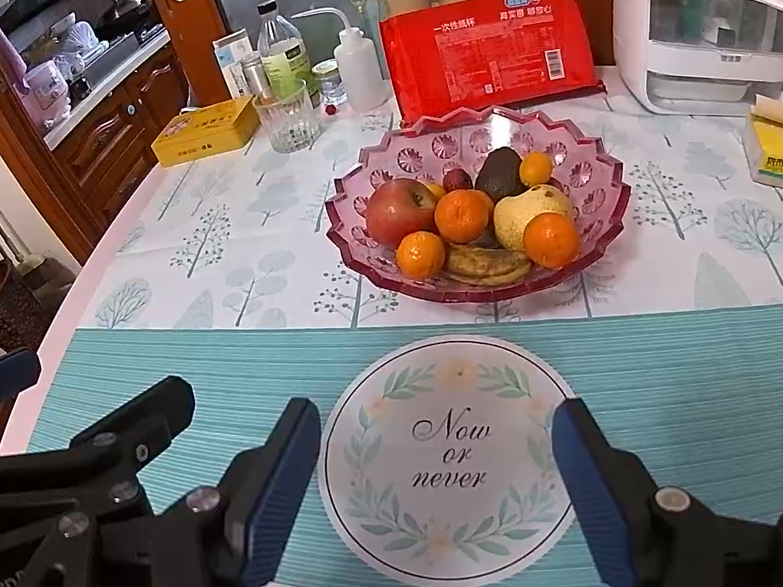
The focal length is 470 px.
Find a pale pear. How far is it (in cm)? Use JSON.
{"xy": [522, 214], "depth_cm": 38.3}
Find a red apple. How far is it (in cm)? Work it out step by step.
Location: (399, 209)
Edges: (365, 226), (434, 195)
Apparent size = √((434 − 365)² + (226 − 195)²) = 76 px
Actual size ≈ 6.7 cm
Depth = focal length × actual size ÷ apparent size = 470 × 6.7 ÷ 76 = 41.4 cm
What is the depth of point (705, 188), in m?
0.46
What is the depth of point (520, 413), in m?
0.34
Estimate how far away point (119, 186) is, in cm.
137.6
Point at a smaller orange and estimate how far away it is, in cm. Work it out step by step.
Location: (420, 252)
Edges: (404, 238), (438, 272)
Apparent size = √((438 − 404)² + (272 − 238)²) = 48 px
Actual size ≈ 4.0 cm
Depth = focal length × actual size ÷ apparent size = 470 × 4.0 ÷ 48 = 39.2 cm
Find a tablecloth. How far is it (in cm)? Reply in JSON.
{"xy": [251, 247], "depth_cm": 51.8}
